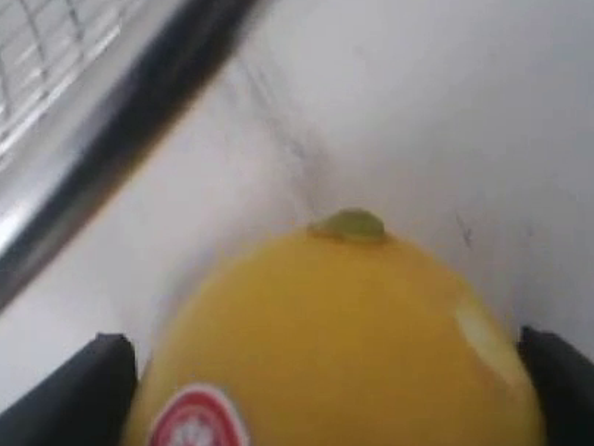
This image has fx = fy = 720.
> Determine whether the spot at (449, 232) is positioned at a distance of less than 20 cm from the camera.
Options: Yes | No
Yes
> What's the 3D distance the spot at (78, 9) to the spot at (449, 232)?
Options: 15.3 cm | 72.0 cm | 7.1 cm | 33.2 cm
7.1 cm
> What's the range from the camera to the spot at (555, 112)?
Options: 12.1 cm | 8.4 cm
12.1 cm
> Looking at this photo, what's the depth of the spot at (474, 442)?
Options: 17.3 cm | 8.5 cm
8.5 cm
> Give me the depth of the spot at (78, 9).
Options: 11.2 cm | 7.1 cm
11.2 cm
